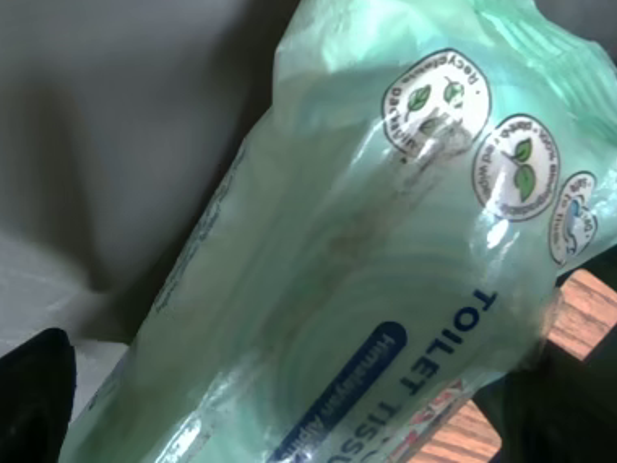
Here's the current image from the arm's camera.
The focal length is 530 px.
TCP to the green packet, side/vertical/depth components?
right: 0.025 m / up: 0.040 m / back: 0.002 m
